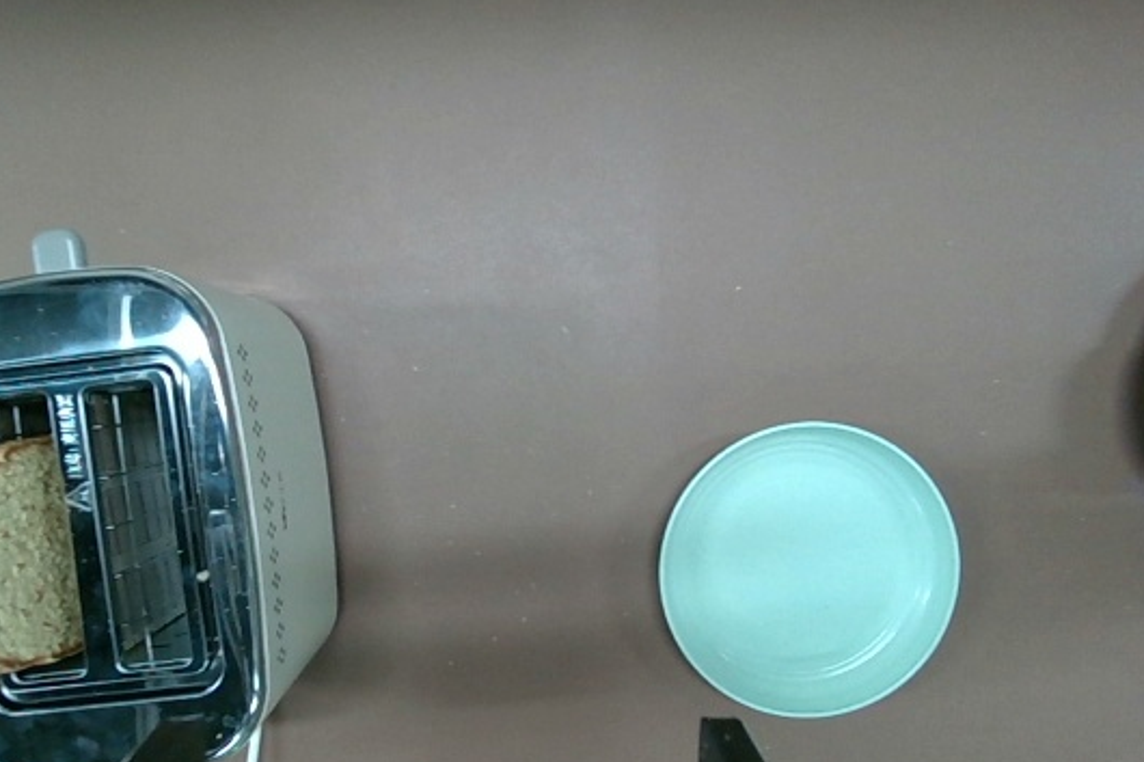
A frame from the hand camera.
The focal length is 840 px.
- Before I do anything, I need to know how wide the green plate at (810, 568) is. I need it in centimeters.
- Approximately 20.0 cm.
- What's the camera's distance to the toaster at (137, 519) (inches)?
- About 17.2 in.
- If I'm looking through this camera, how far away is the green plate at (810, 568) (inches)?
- The depth is 22.4 in.
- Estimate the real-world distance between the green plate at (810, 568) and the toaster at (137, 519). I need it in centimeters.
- Estimated: 42.4 cm.
